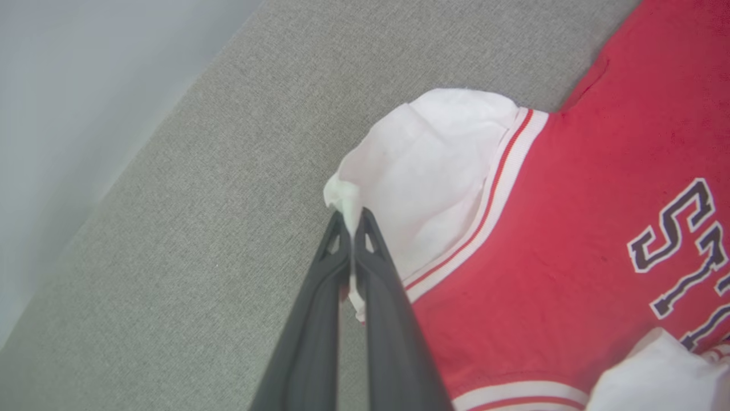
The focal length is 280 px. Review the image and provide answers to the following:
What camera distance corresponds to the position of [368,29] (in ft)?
0.675

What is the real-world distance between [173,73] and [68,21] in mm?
122

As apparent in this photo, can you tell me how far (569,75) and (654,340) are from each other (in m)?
0.172

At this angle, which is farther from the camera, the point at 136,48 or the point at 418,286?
the point at 136,48

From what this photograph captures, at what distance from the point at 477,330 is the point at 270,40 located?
257 mm

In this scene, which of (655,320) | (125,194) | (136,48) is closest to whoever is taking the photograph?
(655,320)

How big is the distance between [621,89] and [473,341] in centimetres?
19.2

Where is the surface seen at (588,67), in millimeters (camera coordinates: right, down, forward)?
(153, -88, 186)

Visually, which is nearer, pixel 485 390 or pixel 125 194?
pixel 485 390

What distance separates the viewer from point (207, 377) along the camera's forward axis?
189 mm

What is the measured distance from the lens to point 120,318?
0.204 metres

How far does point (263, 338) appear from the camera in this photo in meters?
0.187

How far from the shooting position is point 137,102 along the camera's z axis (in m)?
0.360

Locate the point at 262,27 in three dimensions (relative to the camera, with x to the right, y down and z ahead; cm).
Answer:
(-8.3, -13.6, 22.2)

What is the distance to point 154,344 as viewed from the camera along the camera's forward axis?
7.76 inches

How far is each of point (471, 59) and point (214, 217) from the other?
21.6cm

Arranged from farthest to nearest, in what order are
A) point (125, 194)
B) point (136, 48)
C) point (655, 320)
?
point (136, 48) > point (125, 194) > point (655, 320)

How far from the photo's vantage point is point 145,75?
1.128ft

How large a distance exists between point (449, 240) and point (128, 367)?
0.827 ft

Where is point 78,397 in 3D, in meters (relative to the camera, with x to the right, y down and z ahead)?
(-0.227, 0.161, 0.202)

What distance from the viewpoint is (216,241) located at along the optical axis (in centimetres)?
20.0

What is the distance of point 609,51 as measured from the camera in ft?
0.602

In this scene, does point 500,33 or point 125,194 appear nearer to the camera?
point 500,33
